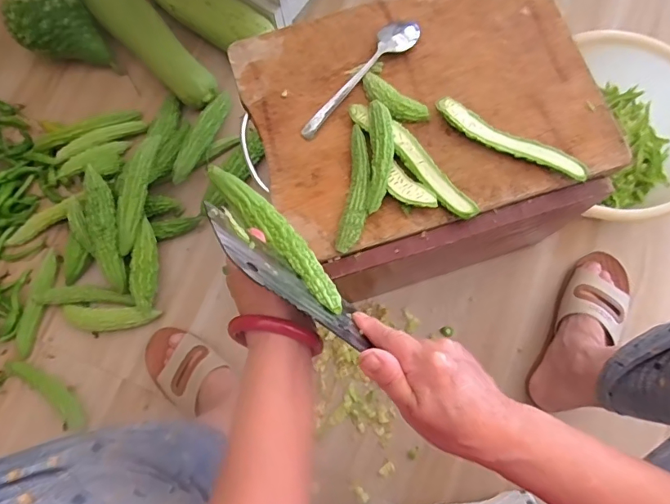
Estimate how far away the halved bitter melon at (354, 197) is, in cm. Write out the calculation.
Edges: (361, 129), (342, 254)
Physical size parallel to the image plane ≈ 14.1 cm
Apparent size = sqrt((361 - 342)^2 + (254 - 129)^2) = 126 px
Focal length ≈ 470 px
Depth = focal length * physical size / apparent size = 470 * 14.1 / 126 = 52.6 cm
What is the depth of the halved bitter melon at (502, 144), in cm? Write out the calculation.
Edges: (435, 106), (587, 178)
Physical size parallel to the image plane ≈ 18.8 cm
Apparent size = sqrt((587 - 435)^2 + (178 - 106)^2) = 168 px
Depth = focal length * physical size / apparent size = 470 * 18.8 / 168 = 52.6 cm
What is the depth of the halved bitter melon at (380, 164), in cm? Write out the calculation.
Edges: (379, 101), (377, 210)
Physical size parallel to the image plane ≈ 12.2 cm
Apparent size = sqrt((379 - 377)^2 + (210 - 101)^2) = 109 px
Depth = focal length * physical size / apparent size = 470 * 12.2 / 109 = 52.6 cm
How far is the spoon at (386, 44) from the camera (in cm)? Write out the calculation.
Edges: (301, 132), (419, 25)
Physical size parallel to the image plane ≈ 18.7 cm
Apparent size = sqrt((419 - 301)^2 + (132 - 25)^2) = 159 px
Depth = focal length * physical size / apparent size = 470 * 18.7 / 159 = 55.3 cm
